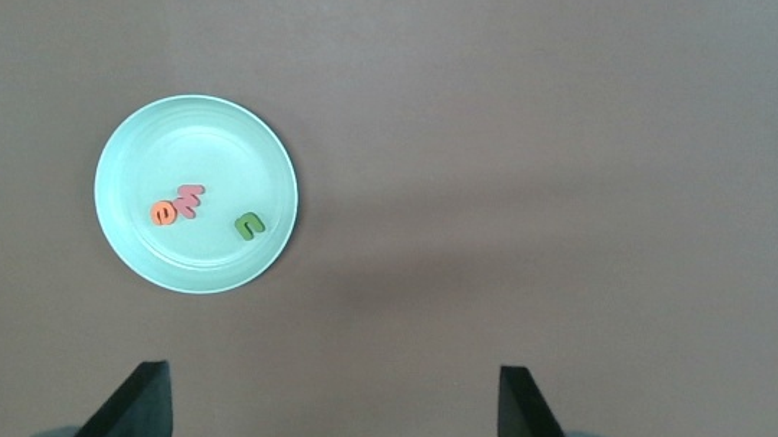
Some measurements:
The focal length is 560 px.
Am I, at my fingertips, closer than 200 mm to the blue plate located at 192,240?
No.

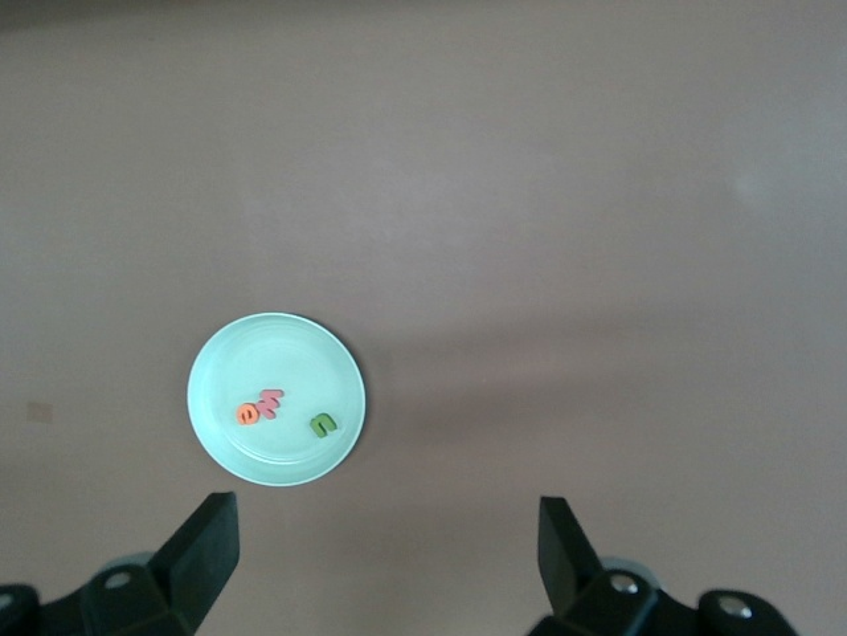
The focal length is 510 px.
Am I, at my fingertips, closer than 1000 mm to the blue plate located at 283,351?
Yes.

